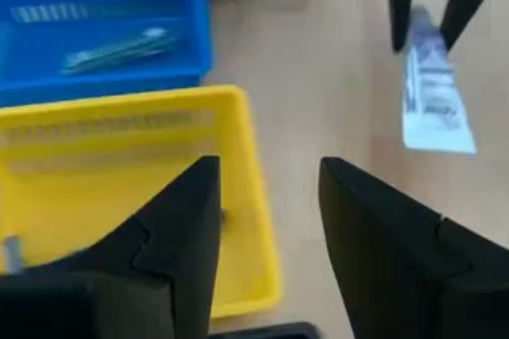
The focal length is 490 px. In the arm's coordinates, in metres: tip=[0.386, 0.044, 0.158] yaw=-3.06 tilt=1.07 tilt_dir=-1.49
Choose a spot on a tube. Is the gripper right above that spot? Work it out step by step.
Tube: pixel (436, 101)
Spot straight below the gripper: (256, 332)
Gap right in the image ≈ 0.104 m
Gap up in the image ≈ 0.119 m
Image right, in the arm's axes = (cos(yaw), sin(yaw)) = (cos(-3.06), sin(-3.06)) = (-0.997, -0.082)
Image up, in the arm's axes = (-sin(yaw), cos(yaw)) = (0.082, -0.997)
Move = gap right * image right + gap up * image up = 0.104 * (-0.997, -0.082) + 0.119 * (0.082, -0.997) = (-0.094, -0.127) m
Target = tip + move = (0.386, 0.044) + (-0.094, -0.127) = (0.292, -0.083) m
Length of the move = sqrt((-0.094)^2 + (-0.127)^2) = 0.158 m
Lined up (within 0.02 m)? 0.158 >= 0.02, so no
